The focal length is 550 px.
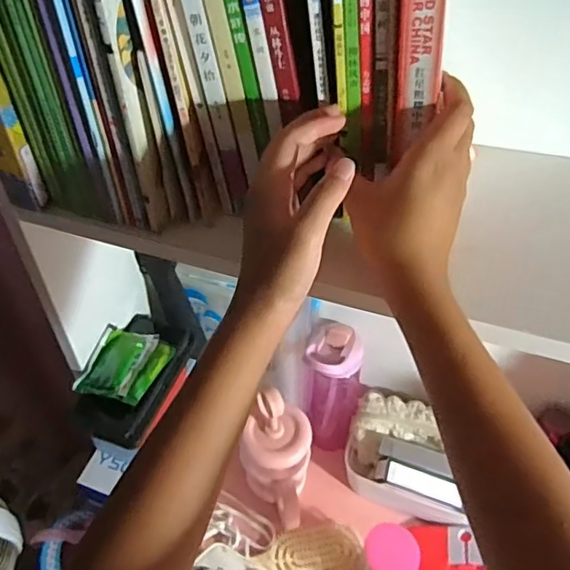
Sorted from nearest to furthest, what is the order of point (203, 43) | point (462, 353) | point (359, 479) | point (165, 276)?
point (462, 353), point (203, 43), point (165, 276), point (359, 479)

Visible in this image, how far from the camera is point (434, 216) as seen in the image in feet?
1.128

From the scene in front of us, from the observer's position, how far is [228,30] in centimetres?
34.9

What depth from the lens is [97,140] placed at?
382mm

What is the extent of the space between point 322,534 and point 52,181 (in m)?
0.559

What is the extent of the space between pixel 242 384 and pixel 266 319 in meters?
0.043

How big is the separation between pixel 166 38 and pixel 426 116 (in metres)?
0.173

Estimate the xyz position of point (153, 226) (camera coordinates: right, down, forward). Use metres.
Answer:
(-0.104, -0.047, 0.425)

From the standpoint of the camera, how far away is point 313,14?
0.338 metres

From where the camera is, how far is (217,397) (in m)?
0.330

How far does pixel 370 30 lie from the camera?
1.100ft

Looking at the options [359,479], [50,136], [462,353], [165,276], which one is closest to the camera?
[462,353]

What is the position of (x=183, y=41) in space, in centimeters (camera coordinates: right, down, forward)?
(-6.8, -16.3, 35.5)

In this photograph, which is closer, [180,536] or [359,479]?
[180,536]

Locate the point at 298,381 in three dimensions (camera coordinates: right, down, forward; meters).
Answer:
(0.016, 0.130, 0.757)

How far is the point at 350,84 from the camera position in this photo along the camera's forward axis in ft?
1.178

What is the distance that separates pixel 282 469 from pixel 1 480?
3.187 feet

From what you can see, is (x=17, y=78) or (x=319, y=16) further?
(x=17, y=78)

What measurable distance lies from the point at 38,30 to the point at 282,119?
171 millimetres

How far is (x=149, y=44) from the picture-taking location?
340mm

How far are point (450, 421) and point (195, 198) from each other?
0.241 metres

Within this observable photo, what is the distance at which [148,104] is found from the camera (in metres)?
0.363

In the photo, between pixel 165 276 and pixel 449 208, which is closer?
pixel 449 208
